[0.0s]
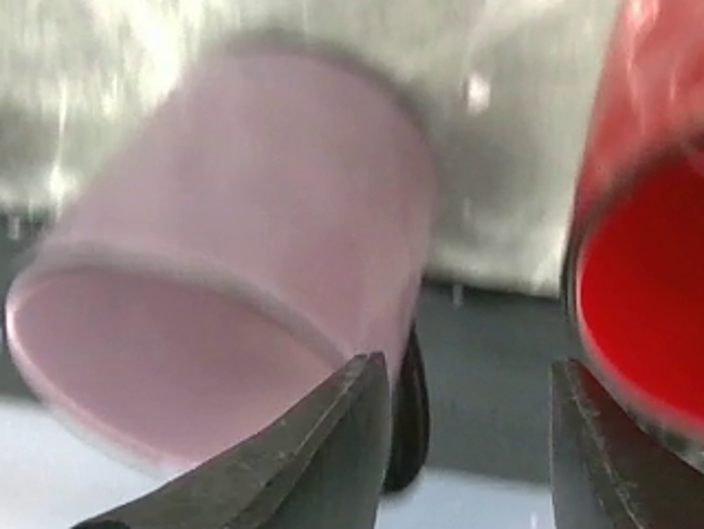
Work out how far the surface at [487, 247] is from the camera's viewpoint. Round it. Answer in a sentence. I'd say 27 centimeters.
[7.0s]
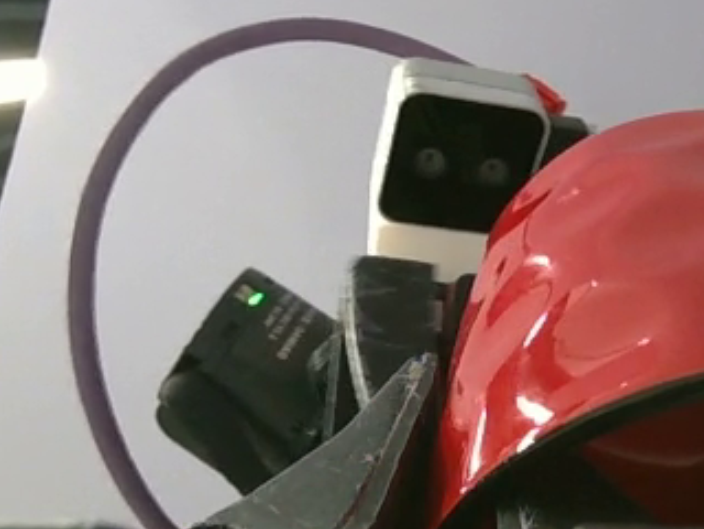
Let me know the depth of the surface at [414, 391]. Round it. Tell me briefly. 13 centimeters, roughly.
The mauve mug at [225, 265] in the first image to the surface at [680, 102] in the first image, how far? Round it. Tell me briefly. roughly 9 centimeters
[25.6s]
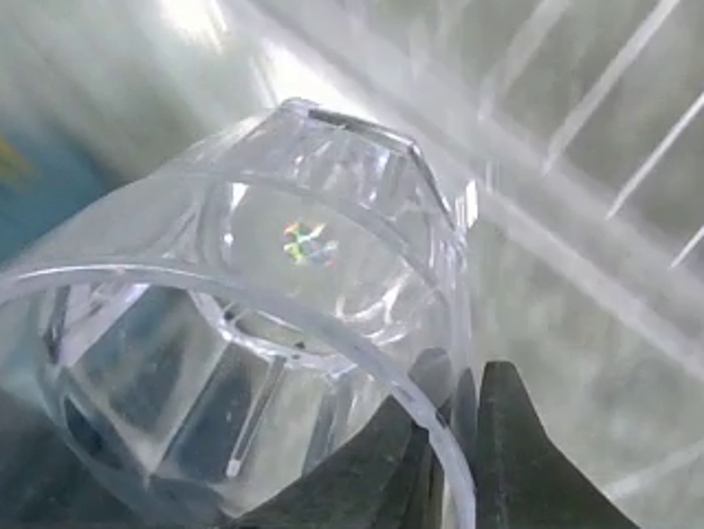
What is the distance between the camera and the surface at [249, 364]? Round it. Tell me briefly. Around 19 centimeters.
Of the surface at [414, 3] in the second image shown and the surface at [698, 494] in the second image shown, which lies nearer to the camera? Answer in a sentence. The nearer one is the surface at [698, 494] in the second image shown.
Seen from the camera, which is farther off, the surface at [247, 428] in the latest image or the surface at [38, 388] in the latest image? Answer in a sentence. The surface at [247, 428] in the latest image is deeper.
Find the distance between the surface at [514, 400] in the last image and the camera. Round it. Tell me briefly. Looks like 12 centimeters.
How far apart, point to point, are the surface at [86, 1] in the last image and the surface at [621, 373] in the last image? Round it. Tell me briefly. 24 centimeters
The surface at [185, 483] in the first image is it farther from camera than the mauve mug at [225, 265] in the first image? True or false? False.
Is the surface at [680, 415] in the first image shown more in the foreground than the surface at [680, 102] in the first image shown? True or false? False.
